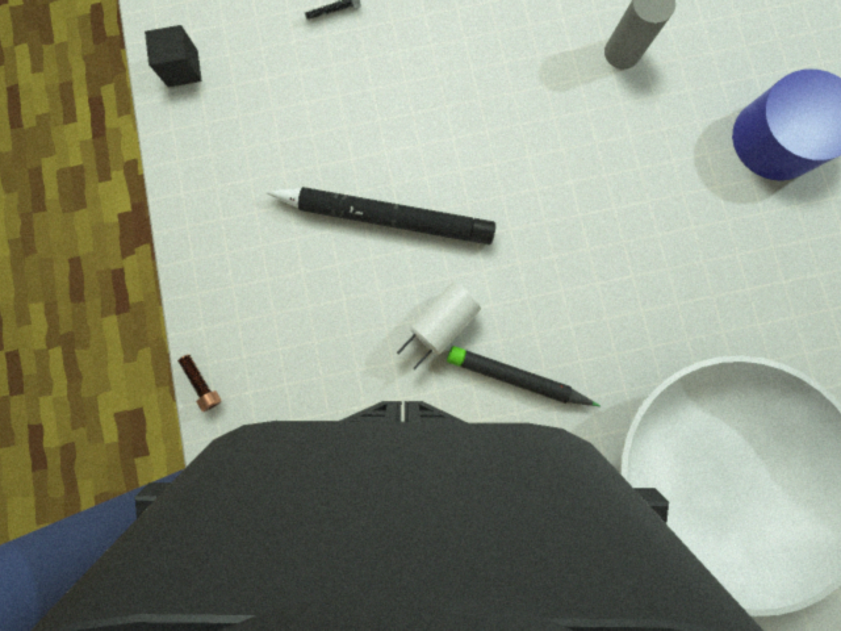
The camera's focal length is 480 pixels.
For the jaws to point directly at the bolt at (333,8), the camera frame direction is up.
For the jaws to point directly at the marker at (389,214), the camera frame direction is up.
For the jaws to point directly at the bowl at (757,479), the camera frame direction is down.
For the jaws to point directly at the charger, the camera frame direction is up.
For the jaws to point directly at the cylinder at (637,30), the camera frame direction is up.
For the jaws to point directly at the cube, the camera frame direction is up.
